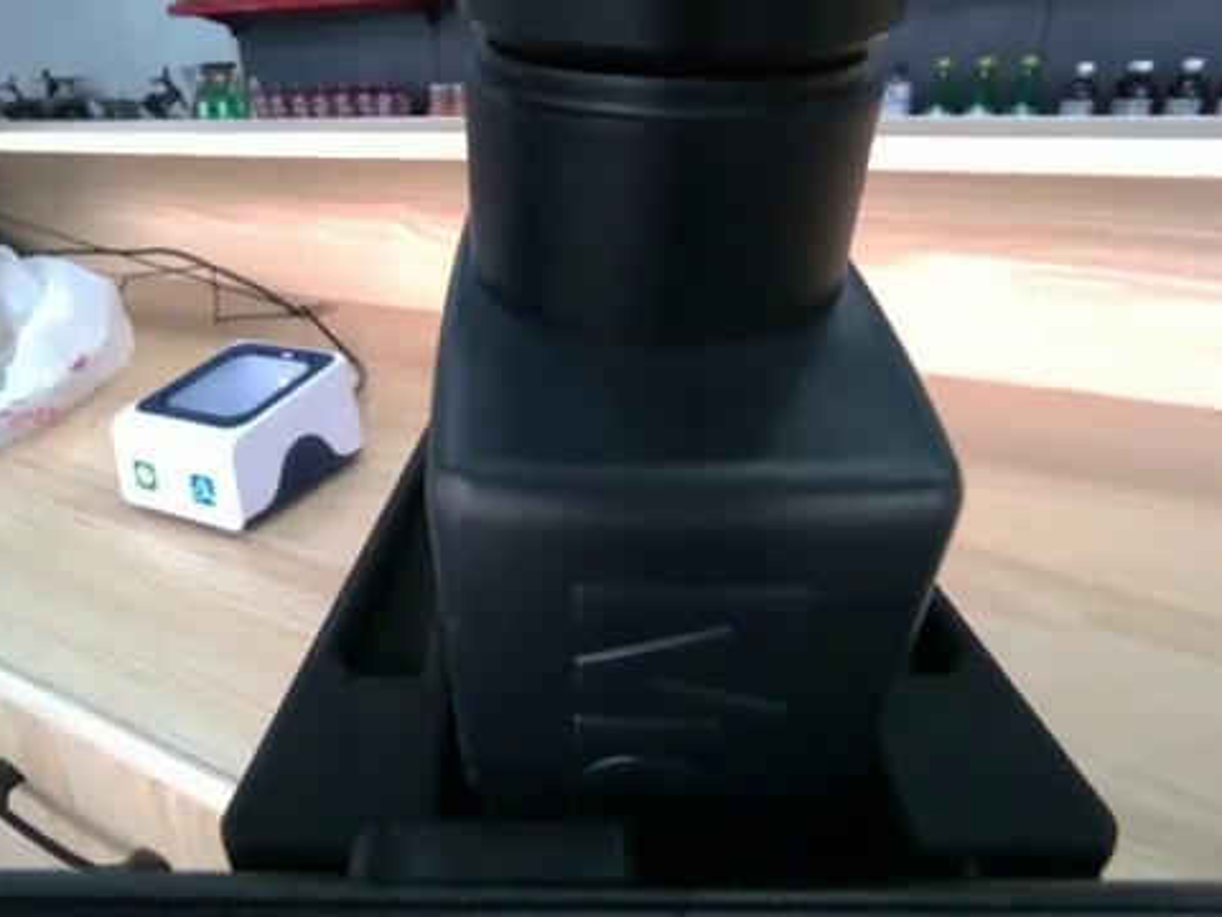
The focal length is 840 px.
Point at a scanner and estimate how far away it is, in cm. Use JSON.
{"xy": [240, 431], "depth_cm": 45.0}
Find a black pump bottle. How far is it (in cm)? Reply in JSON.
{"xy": [678, 485], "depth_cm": 5.6}
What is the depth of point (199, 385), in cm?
50.6
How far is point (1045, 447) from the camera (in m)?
0.501
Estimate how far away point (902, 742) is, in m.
0.075
